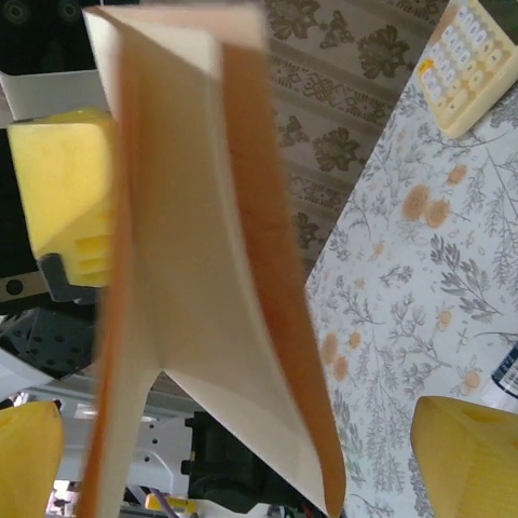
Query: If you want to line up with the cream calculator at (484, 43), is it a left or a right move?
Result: Right
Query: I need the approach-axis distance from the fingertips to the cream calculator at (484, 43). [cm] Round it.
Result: 34 cm
